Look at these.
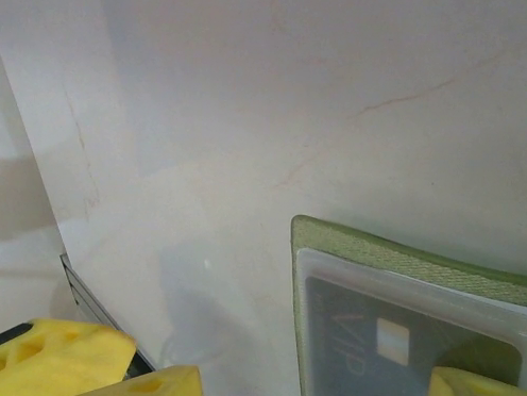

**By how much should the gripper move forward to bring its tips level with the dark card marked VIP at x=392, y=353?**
The dark card marked VIP at x=392, y=353 is 1.3 cm ahead.

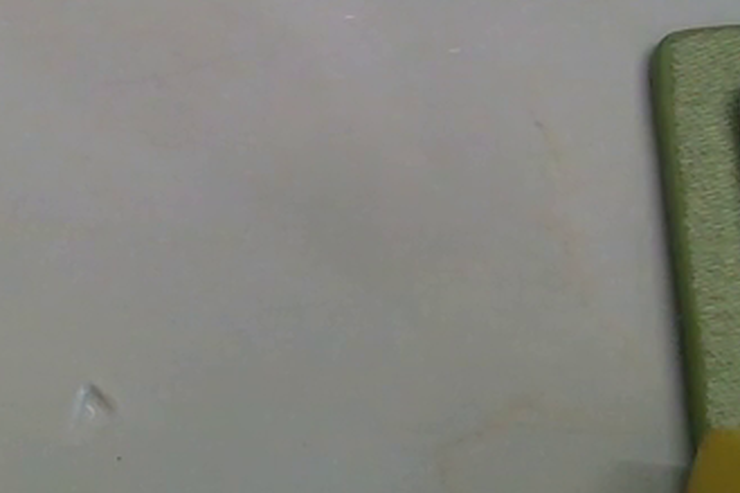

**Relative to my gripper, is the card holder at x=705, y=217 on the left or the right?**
Easy: right.

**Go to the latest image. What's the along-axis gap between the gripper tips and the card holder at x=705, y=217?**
1.9 cm or so.

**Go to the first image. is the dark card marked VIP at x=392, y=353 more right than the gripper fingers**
yep

